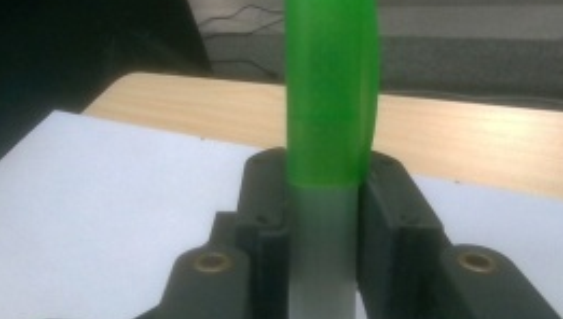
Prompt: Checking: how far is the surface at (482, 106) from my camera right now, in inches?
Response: 13.8 inches

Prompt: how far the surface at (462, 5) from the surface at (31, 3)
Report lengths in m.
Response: 1.410 meters

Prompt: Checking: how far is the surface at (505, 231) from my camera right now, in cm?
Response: 25.7 centimeters

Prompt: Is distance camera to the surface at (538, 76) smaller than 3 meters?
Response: yes

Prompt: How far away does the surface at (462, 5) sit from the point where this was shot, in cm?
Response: 170.8 centimeters

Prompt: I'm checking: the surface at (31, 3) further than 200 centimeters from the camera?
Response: no

